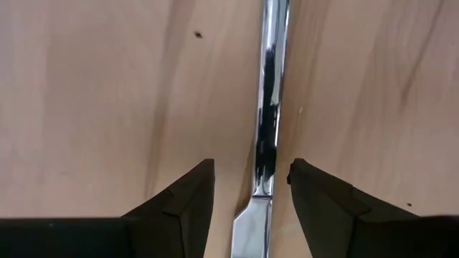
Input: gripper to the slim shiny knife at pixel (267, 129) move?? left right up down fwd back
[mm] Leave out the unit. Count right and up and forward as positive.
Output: (7, 18, 9)
